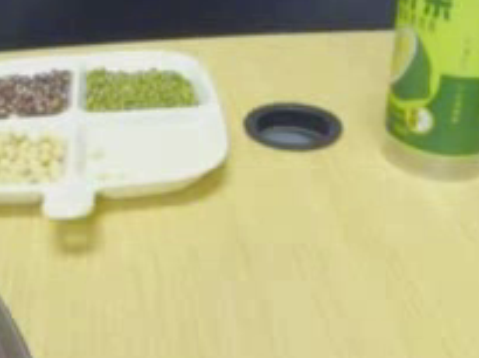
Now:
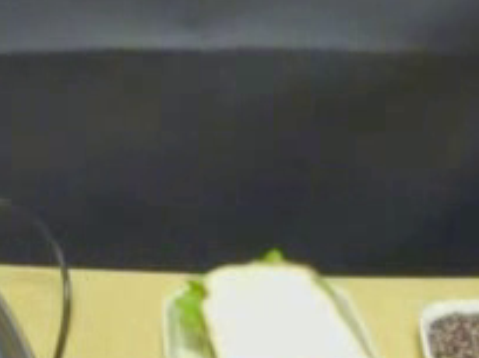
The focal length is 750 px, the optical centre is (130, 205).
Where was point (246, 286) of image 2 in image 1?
out of view
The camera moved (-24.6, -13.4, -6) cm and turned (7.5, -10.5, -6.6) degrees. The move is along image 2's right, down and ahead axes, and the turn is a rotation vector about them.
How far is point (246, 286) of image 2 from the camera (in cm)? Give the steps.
In image 1: out of view, so can't triangulate
Depth by eye ≈ 56.0 cm
